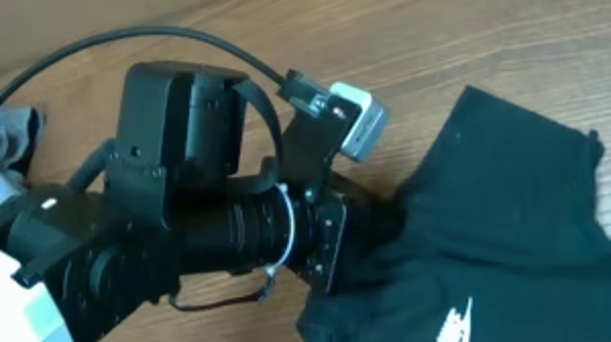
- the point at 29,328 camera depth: 0.30 m
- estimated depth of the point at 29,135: 0.76 m
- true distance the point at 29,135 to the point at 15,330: 0.51 m
